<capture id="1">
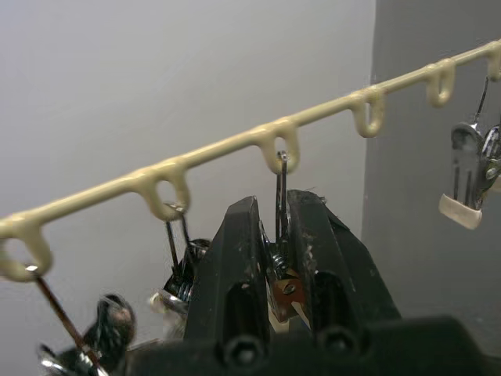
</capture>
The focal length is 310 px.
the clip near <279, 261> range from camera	4 inches
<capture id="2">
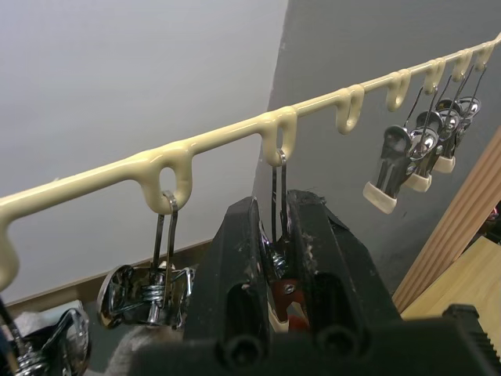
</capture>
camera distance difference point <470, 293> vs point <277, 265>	12 inches
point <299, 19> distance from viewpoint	32 inches
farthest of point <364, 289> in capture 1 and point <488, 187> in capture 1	point <488, 187> in capture 1
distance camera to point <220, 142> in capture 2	4 inches
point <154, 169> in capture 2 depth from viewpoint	3 inches
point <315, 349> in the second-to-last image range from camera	2 inches
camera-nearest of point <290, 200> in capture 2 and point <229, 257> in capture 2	point <229, 257> in capture 2
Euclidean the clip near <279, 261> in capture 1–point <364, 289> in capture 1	1 inch
